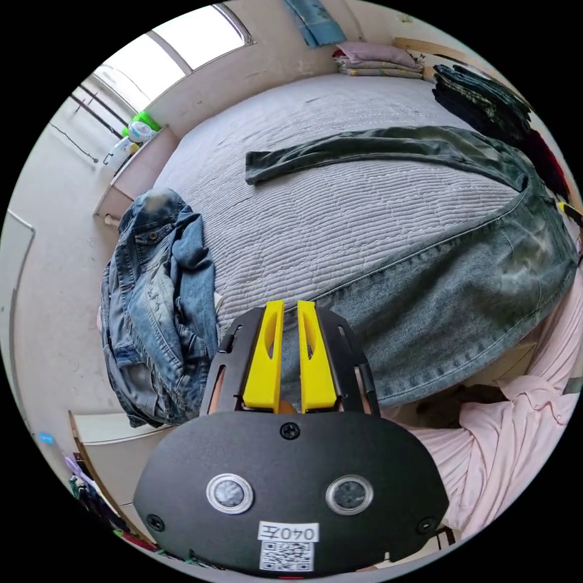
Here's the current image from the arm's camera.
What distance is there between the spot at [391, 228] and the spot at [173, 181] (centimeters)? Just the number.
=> 100.9
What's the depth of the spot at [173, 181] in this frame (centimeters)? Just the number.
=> 63.5
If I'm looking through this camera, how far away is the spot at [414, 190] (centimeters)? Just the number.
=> 23.6
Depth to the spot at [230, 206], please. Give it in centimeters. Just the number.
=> 37.4
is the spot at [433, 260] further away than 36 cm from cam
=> no
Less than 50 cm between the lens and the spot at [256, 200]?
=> yes
